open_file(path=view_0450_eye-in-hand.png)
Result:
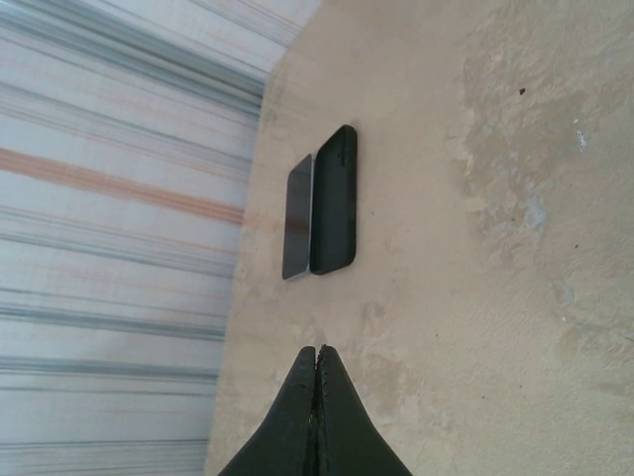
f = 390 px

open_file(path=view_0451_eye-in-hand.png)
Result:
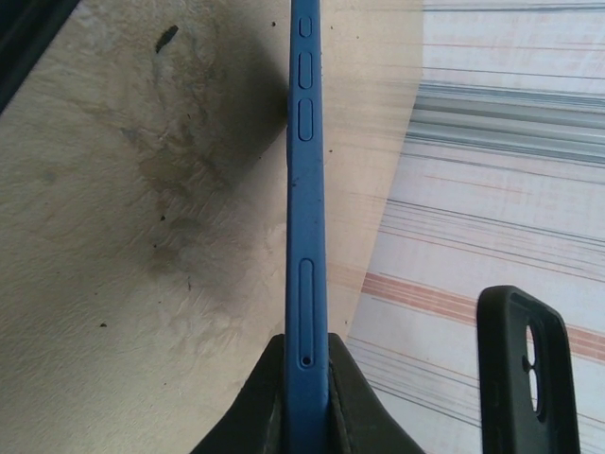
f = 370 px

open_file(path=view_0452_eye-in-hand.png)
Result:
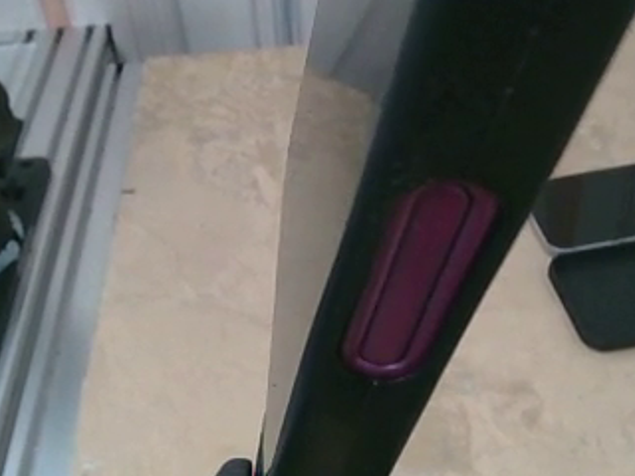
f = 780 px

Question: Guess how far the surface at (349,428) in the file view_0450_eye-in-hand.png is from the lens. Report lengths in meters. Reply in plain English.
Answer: The range from the camera to the surface at (349,428) in the file view_0450_eye-in-hand.png is 0.064 m.

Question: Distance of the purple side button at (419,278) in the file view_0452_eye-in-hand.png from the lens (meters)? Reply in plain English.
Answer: Seen from the camera, the purple side button at (419,278) in the file view_0452_eye-in-hand.png lies at a depth of 0.060 m.

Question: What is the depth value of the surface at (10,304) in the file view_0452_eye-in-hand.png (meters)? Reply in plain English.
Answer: Judging by eye, the surface at (10,304) in the file view_0452_eye-in-hand.png is 0.498 m from the camera.

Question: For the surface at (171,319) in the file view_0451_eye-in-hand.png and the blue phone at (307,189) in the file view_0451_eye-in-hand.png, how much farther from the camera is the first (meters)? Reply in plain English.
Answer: The difference in camera distance, the surface at (171,319) in the file view_0451_eye-in-hand.png minus the blue phone at (307,189) in the file view_0451_eye-in-hand.png, is 0.037 m.

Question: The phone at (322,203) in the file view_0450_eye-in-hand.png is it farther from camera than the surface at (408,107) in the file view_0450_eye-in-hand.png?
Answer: Yes.

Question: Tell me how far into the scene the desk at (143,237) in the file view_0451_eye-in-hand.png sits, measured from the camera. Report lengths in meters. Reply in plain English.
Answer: Relative to the camera, the desk at (143,237) in the file view_0451_eye-in-hand.png sits at a depth of 0.099 m.

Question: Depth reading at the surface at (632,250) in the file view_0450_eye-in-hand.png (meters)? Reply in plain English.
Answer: The surface at (632,250) in the file view_0450_eye-in-hand.png has a depth from the camera of 0.167 m.

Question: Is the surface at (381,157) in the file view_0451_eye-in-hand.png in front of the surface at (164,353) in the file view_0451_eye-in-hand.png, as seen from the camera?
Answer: No.

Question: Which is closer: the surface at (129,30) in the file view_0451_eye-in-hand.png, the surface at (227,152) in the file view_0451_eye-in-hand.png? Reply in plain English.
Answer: Depth-wise, of the surface at (129,30) in the file view_0451_eye-in-hand.png and the surface at (227,152) in the file view_0451_eye-in-hand.png, the nearer is the surface at (129,30) in the file view_0451_eye-in-hand.png.

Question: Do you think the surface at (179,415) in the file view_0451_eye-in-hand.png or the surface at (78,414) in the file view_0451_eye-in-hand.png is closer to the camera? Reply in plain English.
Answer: Looking at the surface at (179,415) in the file view_0451_eye-in-hand.png and the surface at (78,414) in the file view_0451_eye-in-hand.png, what sits nearer the lens is the surface at (78,414) in the file view_0451_eye-in-hand.png.

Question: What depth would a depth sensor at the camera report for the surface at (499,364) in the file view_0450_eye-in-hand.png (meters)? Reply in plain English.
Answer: Looking through the camera, the surface at (499,364) in the file view_0450_eye-in-hand.png is about 0.210 m away.

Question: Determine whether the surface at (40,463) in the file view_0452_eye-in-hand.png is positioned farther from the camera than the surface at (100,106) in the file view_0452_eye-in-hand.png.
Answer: No.

